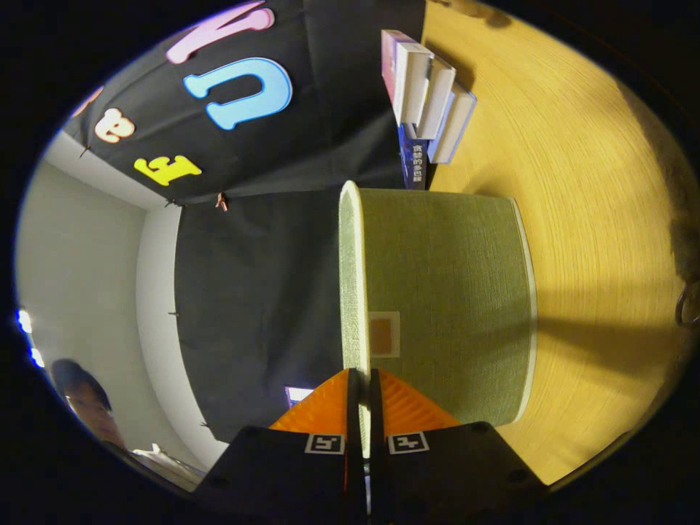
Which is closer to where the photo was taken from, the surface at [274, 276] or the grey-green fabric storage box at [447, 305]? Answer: Between the surface at [274, 276] and the grey-green fabric storage box at [447, 305], the lens is nearest to the grey-green fabric storage box at [447, 305].
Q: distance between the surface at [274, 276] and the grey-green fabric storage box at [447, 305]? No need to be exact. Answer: Going straight from the surface at [274, 276] to the grey-green fabric storage box at [447, 305] covers 107 cm.
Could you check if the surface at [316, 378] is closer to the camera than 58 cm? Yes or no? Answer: No
